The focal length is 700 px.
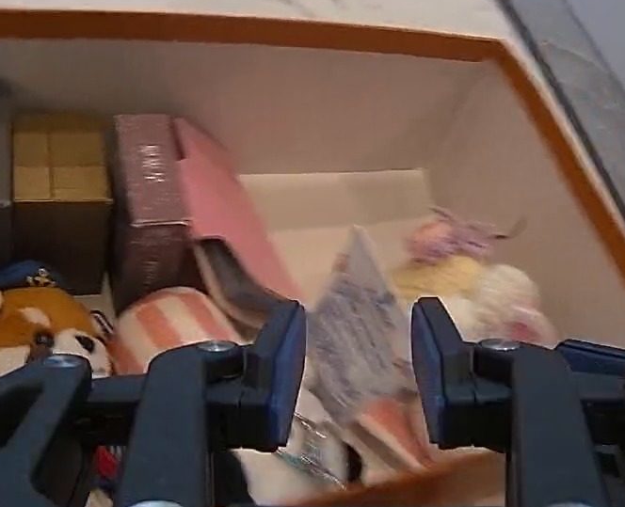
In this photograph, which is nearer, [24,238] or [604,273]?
[24,238]

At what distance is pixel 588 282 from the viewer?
0.33m

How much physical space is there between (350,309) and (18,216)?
0.465 feet

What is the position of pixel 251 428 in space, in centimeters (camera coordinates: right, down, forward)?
(-0.9, 2.6, 10.0)

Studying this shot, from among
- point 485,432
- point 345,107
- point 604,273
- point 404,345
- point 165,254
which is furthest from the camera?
point 345,107

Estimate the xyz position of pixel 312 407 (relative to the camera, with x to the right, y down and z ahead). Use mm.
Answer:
(0, 63, 282)

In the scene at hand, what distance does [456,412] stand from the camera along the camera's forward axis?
3.94 inches

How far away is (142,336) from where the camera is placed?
0.27m

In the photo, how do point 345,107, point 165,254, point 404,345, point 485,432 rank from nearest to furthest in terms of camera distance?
point 485,432
point 404,345
point 165,254
point 345,107

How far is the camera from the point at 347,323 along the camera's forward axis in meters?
0.27

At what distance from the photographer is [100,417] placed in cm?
9.3

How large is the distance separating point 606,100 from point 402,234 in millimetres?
1158

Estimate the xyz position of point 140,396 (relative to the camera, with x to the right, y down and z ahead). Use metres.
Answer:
(-0.024, 0.020, 0.095)

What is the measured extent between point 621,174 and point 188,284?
1144 mm

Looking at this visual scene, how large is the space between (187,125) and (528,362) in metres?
0.28

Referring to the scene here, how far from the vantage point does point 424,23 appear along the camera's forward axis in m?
0.57

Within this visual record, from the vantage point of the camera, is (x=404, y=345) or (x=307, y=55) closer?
(x=404, y=345)

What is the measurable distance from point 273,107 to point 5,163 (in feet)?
0.48

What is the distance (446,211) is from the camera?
431mm

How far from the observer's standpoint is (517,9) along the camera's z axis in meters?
1.48

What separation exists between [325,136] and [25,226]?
0.18 meters

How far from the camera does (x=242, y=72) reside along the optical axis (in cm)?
33.2

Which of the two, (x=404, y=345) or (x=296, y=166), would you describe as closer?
(x=404, y=345)
